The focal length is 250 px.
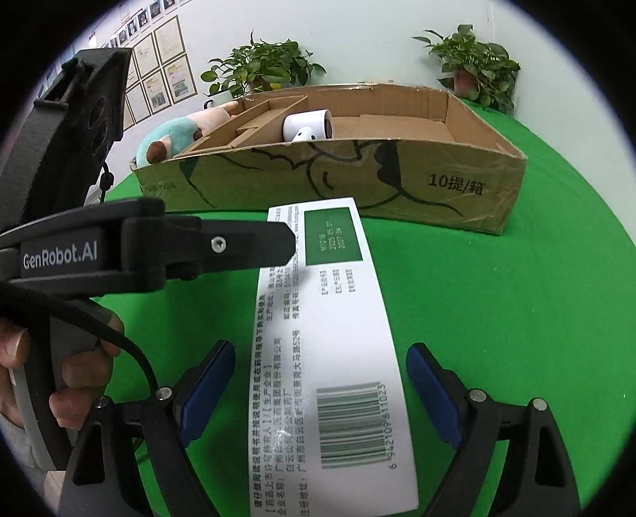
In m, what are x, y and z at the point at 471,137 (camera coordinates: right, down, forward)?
(0.202, -0.183, 0.242)

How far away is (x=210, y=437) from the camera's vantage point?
4.24 inches

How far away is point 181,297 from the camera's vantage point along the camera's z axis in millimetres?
178

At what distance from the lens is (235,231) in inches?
3.36

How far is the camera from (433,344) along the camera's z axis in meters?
0.132

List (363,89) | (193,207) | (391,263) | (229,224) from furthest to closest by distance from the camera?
(363,89), (193,207), (391,263), (229,224)

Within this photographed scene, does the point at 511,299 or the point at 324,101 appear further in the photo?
the point at 324,101

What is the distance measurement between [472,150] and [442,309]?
0.384ft

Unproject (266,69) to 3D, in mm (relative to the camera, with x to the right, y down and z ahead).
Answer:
(-226, -848, 727)

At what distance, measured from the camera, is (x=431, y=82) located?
0.825 metres

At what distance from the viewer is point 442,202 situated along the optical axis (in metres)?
0.177

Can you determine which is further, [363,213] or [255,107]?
[255,107]

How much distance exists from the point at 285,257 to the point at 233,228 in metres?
0.031

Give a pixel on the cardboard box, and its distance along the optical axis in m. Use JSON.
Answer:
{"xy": [357, 179], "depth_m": 0.183}

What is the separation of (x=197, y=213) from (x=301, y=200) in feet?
0.450

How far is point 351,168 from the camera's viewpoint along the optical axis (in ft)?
0.579

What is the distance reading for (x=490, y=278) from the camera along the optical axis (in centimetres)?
15.4

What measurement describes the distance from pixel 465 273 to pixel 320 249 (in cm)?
11.2

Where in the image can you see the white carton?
(329, 350)
